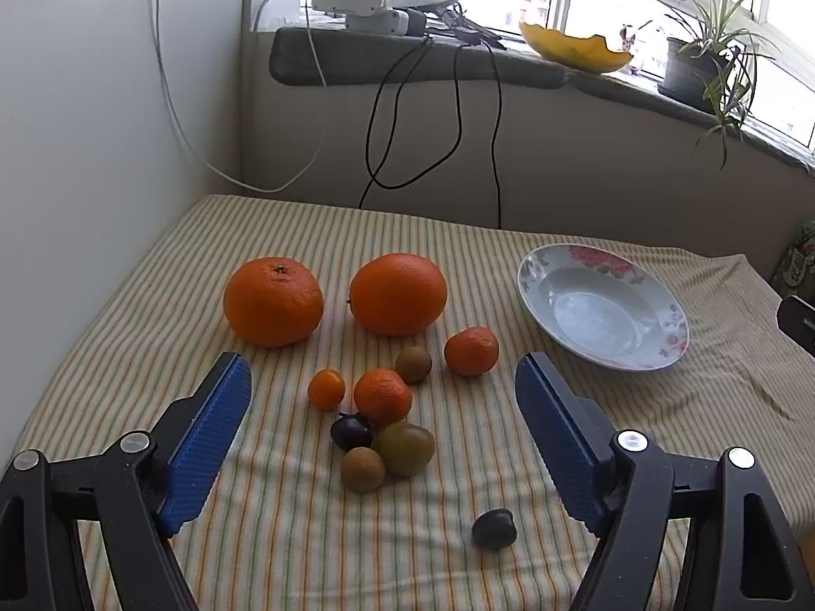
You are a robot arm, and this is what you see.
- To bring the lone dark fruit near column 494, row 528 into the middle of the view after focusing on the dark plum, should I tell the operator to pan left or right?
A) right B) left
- A)
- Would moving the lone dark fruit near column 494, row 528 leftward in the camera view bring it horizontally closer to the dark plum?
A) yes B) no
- A)
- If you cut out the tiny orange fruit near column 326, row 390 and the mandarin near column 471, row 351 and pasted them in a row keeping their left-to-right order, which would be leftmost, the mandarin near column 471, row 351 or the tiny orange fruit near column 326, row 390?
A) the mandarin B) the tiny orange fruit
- B)
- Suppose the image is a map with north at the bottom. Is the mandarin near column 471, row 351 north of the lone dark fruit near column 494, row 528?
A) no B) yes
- A)
